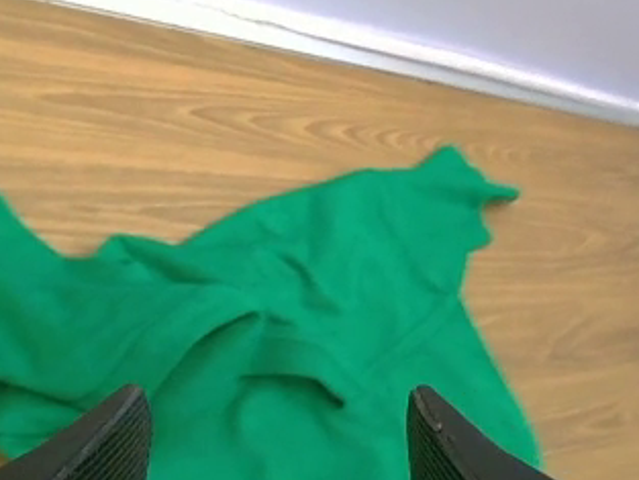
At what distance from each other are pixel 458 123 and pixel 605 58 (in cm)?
21.4

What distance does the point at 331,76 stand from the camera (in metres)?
0.623

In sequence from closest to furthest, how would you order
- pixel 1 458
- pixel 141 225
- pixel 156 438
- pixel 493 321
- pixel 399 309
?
pixel 1 458, pixel 156 438, pixel 141 225, pixel 399 309, pixel 493 321

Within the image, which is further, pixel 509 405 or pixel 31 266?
pixel 509 405

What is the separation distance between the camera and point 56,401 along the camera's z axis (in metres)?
0.361

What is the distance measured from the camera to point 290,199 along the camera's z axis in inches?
21.25

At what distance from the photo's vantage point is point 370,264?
1.830 feet

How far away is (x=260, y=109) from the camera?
1.855 feet

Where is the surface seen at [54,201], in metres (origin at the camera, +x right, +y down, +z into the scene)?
(-0.148, -0.021, 0.447)

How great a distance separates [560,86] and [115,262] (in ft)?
1.800

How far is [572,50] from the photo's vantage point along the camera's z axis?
0.778m

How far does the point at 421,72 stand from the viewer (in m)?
0.691

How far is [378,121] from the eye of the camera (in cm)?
63.2

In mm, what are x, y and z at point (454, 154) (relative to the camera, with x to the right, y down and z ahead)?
(107, -67, 647)

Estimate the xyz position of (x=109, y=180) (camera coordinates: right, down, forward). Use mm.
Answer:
(-124, -34, 473)

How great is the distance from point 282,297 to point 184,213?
80 mm

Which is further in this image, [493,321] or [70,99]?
[493,321]

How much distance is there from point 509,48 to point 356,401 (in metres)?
0.403

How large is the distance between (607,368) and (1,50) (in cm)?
51.8

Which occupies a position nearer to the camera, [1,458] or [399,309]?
[1,458]

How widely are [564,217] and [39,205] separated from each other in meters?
0.466

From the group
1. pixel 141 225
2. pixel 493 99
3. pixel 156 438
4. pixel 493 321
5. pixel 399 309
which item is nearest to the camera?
pixel 156 438

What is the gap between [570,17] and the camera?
0.726 m
